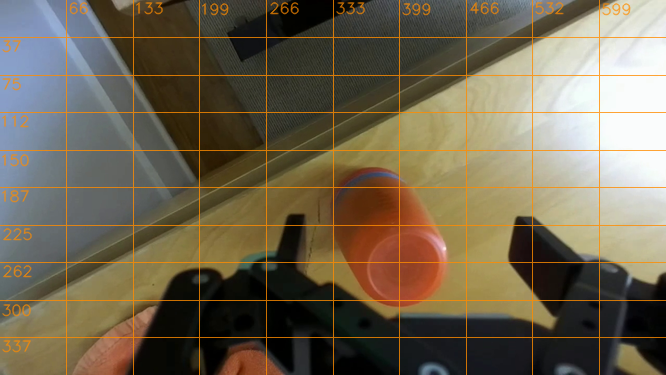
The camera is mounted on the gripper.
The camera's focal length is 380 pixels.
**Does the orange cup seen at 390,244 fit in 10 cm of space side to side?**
yes

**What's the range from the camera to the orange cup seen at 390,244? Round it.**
Looks like 23 cm.

